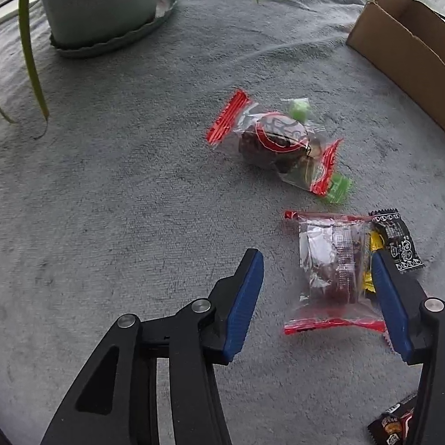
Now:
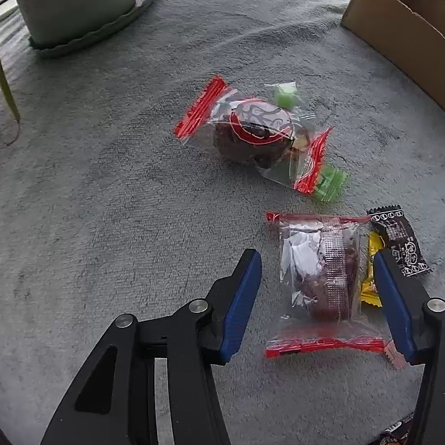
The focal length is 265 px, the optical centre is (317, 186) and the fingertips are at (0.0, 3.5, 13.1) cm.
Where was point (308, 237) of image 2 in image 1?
[323, 231]
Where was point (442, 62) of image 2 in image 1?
[437, 80]
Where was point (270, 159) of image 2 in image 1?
[288, 165]
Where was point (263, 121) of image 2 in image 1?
[284, 132]
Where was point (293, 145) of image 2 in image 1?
[309, 154]
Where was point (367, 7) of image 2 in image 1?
[371, 29]
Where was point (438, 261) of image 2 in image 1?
[430, 259]
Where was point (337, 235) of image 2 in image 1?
[346, 230]
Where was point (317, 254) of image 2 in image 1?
[330, 244]
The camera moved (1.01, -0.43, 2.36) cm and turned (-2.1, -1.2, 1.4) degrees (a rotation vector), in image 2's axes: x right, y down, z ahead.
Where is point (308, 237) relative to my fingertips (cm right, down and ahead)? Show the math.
In image 1: (323, 231)
Lens distortion: small
Corrected for the turn = (323, 231) rotated by (2.1, 1.2, -1.4) degrees = (329, 221)
Parallax in x = 329 − 308 = 21 px
Pixels from centre = 329 − 317 = 12 px
Depth = (focal length × move right − pixels from centre × move ahead) / parallax = (265 × 1.01 − 12 × 2.36) / 21 = (267.65 − 28.32) / 21 = 239.33 / 21 = 11.4 cm
Right of the camera = (x − centre x) × depth / focal length = (308 − 317) × 11.4 / 265 = -0.4 cm
Down from the camera = (y − centre y) × depth / focal length = (237 − 186) × 11.4 / 265 = 2.2 cm
From the fingertips = (right, down, depth) − fingertips = (-0.4, 2.2, 11.4) − (0.0, 3.5, 13.1) = (-0.4, -1.3, -1.7) cm
Between the fingers? maybe
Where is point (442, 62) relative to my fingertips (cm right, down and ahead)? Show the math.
In image 1: (437, 80)
Lens distortion: too large to triangulate
Depth by eye ≈ 20.3 cm
Right of the camera ≈ 11.5 cm
Down from the camera ≈ -11.4 cm
From the fingertips = (right, down, depth) − fingertips = (11.5, -11.4, 20.3) − (0.0, 3.5, 13.1) = (11.5, -14.9, 7.2) cm
Between the fingers? no
